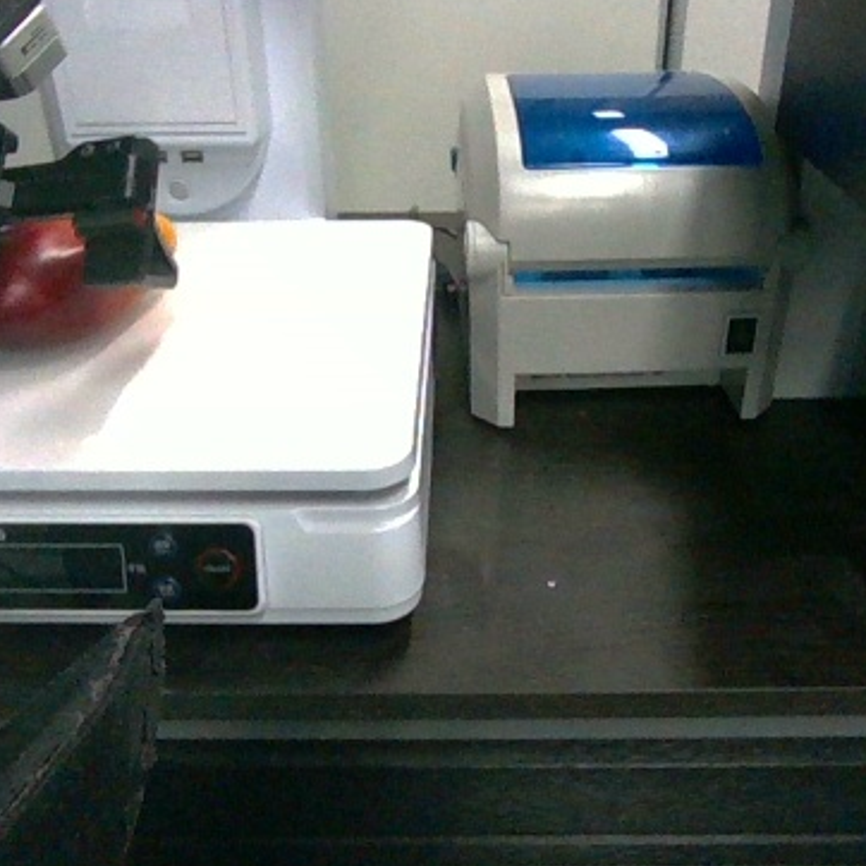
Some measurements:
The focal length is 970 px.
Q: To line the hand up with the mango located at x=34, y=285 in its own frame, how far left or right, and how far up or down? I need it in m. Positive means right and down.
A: [-0.20, 0.09]
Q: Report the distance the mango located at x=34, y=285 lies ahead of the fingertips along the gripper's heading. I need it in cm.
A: 30
